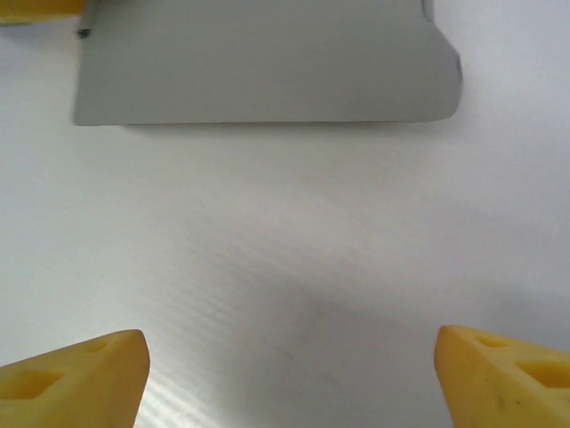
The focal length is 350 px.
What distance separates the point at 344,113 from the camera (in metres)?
0.166

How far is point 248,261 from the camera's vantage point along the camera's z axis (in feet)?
0.494

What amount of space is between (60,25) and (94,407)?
0.742 ft

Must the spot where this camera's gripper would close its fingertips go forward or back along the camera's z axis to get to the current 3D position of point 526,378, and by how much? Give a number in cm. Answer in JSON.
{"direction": "back", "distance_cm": 2.9}

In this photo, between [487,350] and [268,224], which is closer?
[487,350]

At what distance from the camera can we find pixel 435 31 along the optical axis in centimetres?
17.6

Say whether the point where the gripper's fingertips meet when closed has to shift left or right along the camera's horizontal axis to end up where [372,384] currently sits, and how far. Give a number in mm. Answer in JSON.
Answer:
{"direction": "right", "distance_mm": 32}

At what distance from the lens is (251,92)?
0.175m

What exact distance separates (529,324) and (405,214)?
0.203 ft

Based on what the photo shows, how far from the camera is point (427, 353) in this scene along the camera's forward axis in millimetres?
132

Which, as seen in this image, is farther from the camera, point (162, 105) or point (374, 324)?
point (162, 105)

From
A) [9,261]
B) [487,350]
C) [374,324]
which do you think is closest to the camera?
[487,350]

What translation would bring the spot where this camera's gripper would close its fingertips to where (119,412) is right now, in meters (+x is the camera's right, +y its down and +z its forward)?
(-0.040, 0.011, -0.013)

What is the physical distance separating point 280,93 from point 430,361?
136 mm

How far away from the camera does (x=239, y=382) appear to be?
13.6 cm

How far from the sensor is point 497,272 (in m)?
0.139

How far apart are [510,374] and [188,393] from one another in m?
0.115

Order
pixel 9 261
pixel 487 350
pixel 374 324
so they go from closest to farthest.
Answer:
pixel 487 350, pixel 374 324, pixel 9 261

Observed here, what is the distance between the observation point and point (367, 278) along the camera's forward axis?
5.64 inches

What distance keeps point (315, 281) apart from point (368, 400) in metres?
0.048

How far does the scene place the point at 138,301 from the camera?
150mm

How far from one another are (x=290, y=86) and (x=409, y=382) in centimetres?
14.1

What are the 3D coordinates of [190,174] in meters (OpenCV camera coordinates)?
(-0.046, -0.019, 0.167)

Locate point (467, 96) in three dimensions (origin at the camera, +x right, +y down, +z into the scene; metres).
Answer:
(0.086, -0.056, 0.164)

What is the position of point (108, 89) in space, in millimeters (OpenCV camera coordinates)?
(-96, -67, 186)

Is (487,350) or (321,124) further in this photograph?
(321,124)

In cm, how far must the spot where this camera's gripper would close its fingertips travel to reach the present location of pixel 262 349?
5.0
